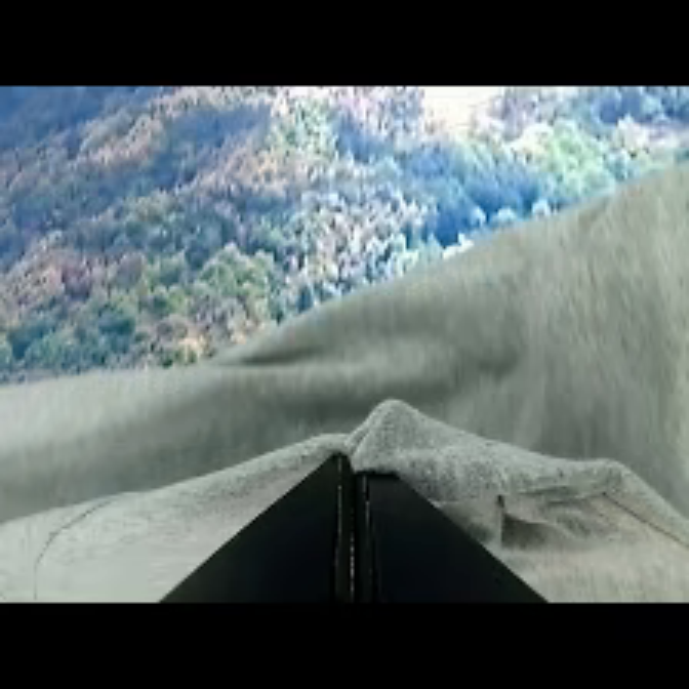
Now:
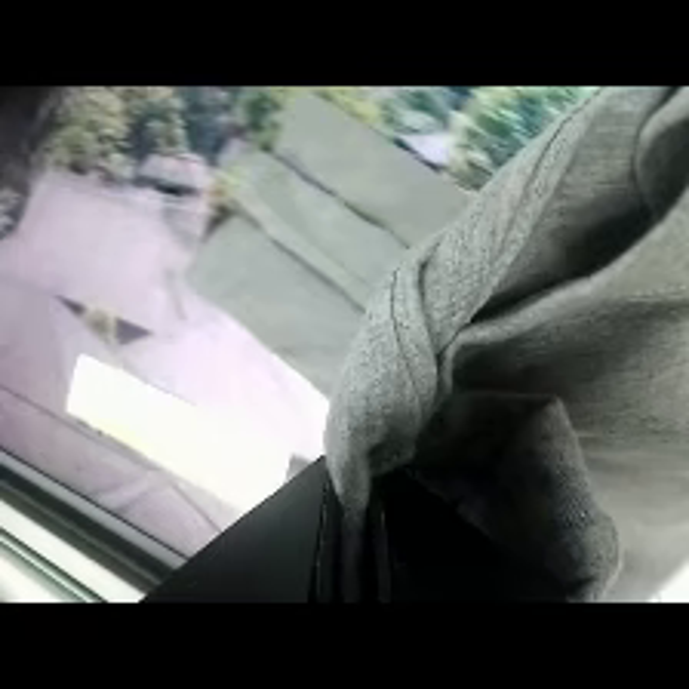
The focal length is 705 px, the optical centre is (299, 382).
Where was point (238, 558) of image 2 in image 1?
on the gripper
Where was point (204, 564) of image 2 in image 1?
on the gripper
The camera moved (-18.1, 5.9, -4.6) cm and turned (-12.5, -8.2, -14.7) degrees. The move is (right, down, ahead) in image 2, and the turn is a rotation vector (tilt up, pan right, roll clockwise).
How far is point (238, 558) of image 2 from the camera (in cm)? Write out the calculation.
Match in image 1: it moves with the camera, so can't triangulate
Depth ≈ 11.7 cm
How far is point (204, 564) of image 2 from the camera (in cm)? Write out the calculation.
Match in image 1: it moves with the camera, so can't triangulate
Depth ≈ 11.9 cm
